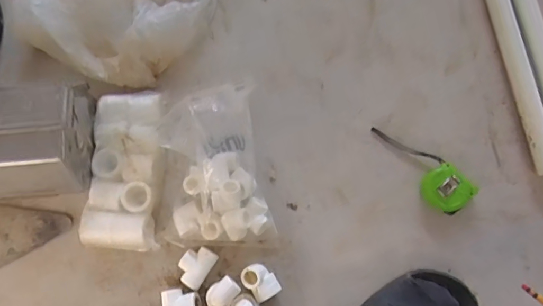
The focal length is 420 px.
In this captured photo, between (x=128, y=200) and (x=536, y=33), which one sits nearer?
(x=128, y=200)

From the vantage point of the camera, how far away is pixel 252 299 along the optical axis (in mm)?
583

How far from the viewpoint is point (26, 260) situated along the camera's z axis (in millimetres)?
616

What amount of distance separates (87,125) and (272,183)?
0.283m

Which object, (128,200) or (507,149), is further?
(507,149)

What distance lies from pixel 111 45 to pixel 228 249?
37.3 centimetres

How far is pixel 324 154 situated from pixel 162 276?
11.86 inches

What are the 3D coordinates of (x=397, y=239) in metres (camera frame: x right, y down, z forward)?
(0.187, 0.128, 0.625)

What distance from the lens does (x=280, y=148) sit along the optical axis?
2.127 ft

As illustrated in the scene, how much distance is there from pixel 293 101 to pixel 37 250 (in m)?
0.443

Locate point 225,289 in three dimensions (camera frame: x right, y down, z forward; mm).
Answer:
(-62, 184, 568)

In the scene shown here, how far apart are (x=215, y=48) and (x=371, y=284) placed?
441mm

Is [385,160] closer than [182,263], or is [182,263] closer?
[182,263]

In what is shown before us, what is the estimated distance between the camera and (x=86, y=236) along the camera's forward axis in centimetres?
58.0

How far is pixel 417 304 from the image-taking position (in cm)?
54.9

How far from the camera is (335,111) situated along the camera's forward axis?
66.6 centimetres

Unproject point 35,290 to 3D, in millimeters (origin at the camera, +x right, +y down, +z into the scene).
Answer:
(-341, 199, 608)

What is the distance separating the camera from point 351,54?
688mm

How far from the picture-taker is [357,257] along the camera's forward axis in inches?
24.40

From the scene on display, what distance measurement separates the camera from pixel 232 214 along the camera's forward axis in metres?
0.573

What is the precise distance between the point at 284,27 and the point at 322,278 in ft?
1.331
